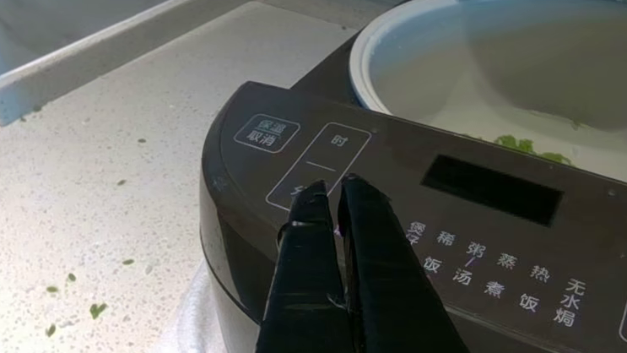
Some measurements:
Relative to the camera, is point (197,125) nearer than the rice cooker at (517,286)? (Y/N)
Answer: N.
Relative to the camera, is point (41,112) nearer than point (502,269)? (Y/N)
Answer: N.
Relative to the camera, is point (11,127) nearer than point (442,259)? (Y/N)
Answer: N.
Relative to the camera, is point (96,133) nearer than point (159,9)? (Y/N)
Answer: Y.
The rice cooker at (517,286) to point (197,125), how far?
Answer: roughly 0.400 m
